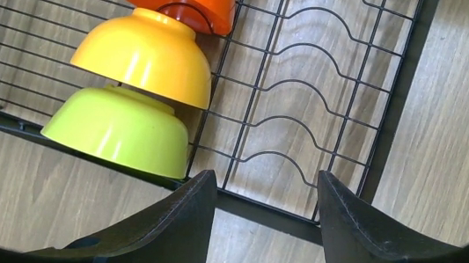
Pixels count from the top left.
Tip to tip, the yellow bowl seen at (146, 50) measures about 9.1cm.
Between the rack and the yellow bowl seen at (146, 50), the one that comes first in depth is the yellow bowl.
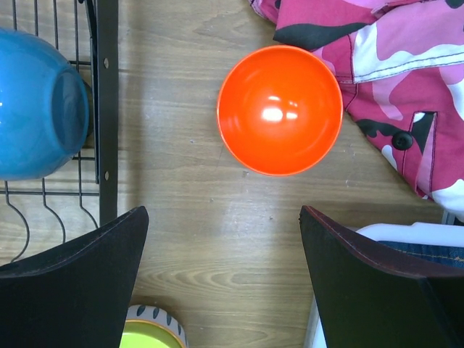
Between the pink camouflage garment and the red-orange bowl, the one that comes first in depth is the pink camouflage garment.
